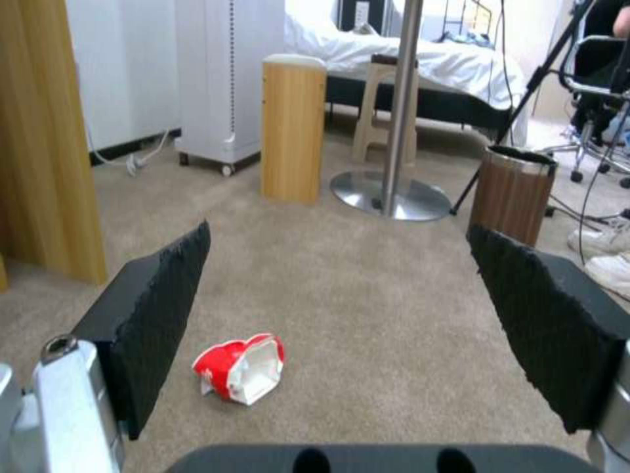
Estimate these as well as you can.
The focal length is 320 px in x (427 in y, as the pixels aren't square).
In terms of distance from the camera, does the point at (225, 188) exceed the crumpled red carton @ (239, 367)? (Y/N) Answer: Y
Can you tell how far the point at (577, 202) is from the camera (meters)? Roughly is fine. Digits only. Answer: 1.7
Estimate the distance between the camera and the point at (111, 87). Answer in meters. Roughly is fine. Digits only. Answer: 1.5
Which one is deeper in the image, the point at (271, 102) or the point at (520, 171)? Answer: point at (271, 102)
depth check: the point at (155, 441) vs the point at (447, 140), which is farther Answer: point at (447, 140)
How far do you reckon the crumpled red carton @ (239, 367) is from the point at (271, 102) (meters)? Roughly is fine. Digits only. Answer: 0.8
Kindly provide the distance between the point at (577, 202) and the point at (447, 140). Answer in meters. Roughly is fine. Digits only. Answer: 1.1
